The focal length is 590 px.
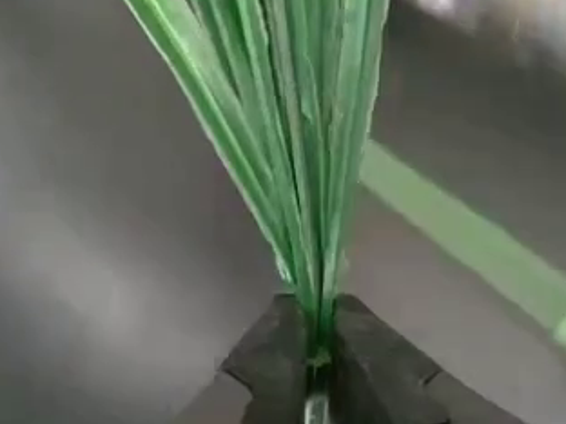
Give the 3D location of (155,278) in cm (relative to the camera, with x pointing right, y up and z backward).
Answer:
(-5.4, -2.8, -24.3)

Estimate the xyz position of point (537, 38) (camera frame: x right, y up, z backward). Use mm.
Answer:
(120, 82, -283)

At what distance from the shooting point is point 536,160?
262 mm

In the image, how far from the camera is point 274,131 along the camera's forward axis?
9.9 cm

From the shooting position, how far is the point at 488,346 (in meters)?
0.23

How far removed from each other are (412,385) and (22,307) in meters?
0.21

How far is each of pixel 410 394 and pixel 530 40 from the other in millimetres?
258

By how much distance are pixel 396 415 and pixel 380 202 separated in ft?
0.64

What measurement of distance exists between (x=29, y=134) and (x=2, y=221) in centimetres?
4.3

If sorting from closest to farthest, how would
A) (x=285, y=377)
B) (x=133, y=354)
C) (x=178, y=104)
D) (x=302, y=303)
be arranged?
(x=285, y=377), (x=302, y=303), (x=133, y=354), (x=178, y=104)

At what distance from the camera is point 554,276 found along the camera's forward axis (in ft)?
0.80

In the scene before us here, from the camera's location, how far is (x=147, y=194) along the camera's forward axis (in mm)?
256

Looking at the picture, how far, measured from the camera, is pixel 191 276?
0.24m

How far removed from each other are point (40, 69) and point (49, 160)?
4.9cm

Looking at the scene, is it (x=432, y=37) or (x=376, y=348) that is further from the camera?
(x=432, y=37)

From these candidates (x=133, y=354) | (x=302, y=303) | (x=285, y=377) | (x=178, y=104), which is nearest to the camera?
(x=285, y=377)

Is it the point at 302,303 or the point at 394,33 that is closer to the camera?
the point at 302,303

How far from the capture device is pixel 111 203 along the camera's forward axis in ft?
0.83

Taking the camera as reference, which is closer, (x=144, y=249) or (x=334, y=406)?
(x=334, y=406)

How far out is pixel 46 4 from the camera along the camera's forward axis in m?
0.29

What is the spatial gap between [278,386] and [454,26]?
25.6 centimetres

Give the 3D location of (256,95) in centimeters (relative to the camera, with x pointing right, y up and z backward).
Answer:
(-0.5, 2.0, -9.9)

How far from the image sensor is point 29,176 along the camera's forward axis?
0.26 meters
